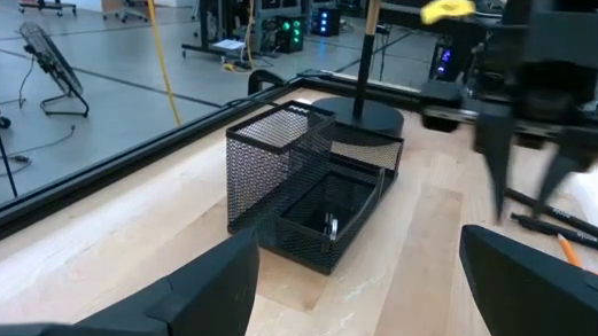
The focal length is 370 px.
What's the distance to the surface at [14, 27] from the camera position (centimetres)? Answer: Approximately 466.8 cm.
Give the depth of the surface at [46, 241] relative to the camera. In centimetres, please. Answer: Approximately 31.8 cm.
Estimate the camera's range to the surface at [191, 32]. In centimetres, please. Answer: Approximately 532.7 cm.
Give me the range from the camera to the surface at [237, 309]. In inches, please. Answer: Approximately 3.5 in.
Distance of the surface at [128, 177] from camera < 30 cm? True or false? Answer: False.
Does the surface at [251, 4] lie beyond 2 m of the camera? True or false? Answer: True.
